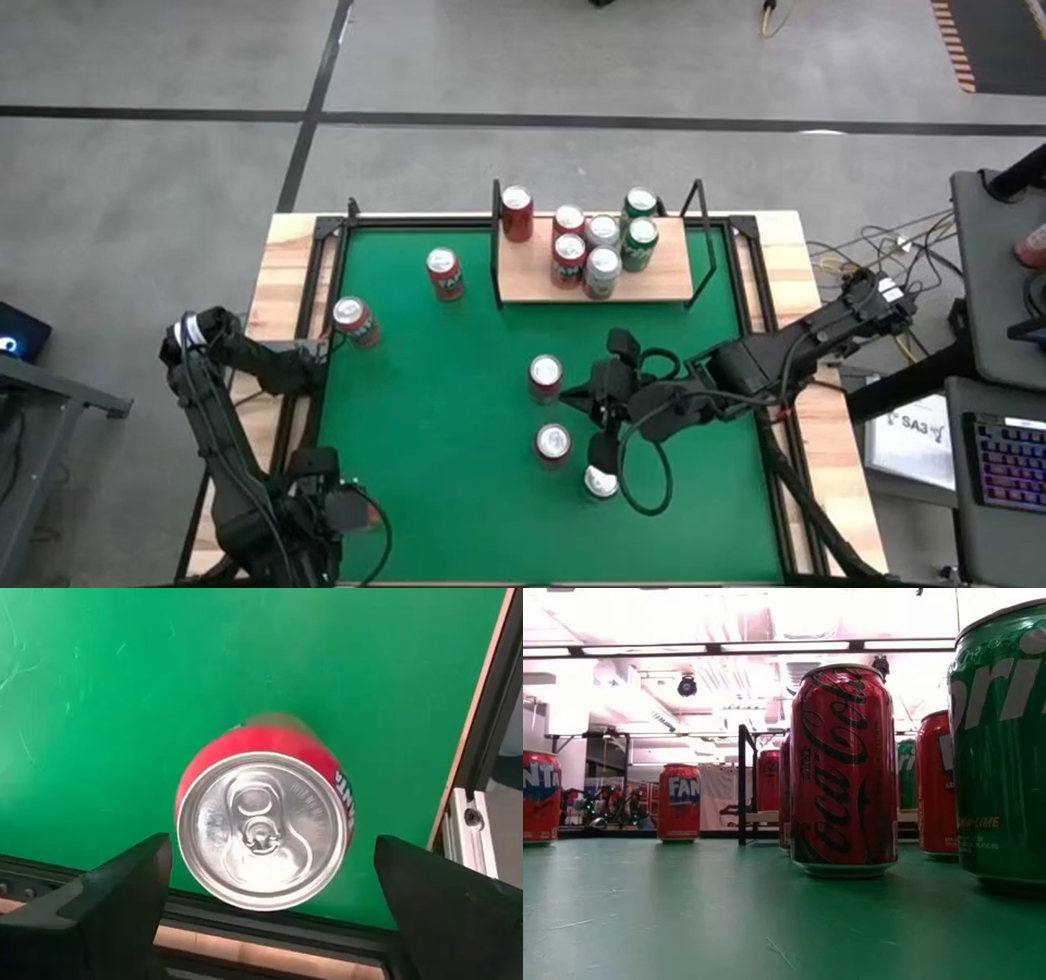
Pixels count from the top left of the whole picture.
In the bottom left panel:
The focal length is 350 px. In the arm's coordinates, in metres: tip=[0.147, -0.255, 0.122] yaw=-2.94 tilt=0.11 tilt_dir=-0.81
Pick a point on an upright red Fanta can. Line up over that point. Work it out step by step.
Upright red Fanta can: at (265, 829)
Going straight down, the gripper lands at: (273, 844)
Gap right in the picture ≈ -0.003 m
Gap up in the picture ≈ 0.005 m
Picture right, in the arm's axes = (cos(yaw), sin(yaw)) = (cos(-2.94), sin(-2.94)) = (-0.980, -0.200)
Picture up, in the arm's axes = (-sin(yaw), cos(yaw)) = (0.200, -0.980)
Move = gap right · picture right + gap up · picture up = -0.003 · (-0.980, -0.200) + 0.005 · (0.200, -0.980) = (0.004, -0.004) m
Goal = tip + move = (0.147, -0.255) + (0.004, -0.004) = (0.151, -0.259) m
Length of the move = √(0.004² + (-0.004)²) = 0.006 m
Lined up already (within 0.02 m)? 0.006 < 0.02, so yes
